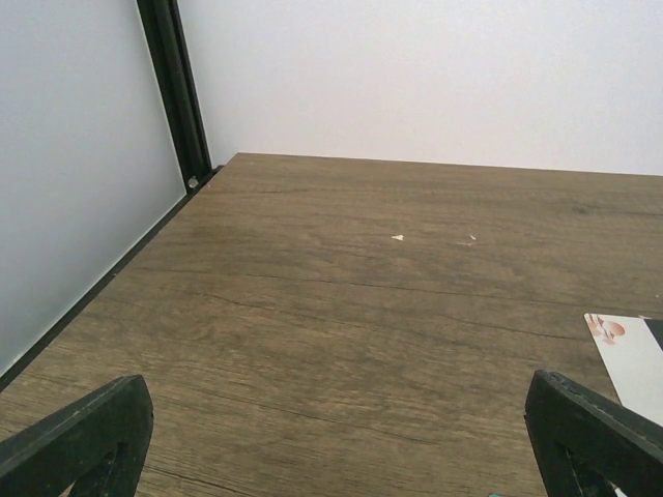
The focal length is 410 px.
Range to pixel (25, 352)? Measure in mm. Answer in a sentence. I'd say 313 mm.
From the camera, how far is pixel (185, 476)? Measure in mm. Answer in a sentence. It's roughly 189 mm from the lens.
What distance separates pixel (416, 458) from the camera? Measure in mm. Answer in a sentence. It's roughly 193 mm from the lens.
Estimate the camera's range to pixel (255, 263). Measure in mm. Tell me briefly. 324 mm or so.
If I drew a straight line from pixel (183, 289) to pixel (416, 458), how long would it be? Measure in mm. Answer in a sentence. It's about 199 mm.
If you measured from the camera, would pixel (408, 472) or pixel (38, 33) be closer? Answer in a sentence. It's pixel (408, 472).
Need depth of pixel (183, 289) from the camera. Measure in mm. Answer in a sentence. The camera is 301 mm from pixel (183, 289).
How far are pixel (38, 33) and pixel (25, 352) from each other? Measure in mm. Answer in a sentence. My estimate is 243 mm.
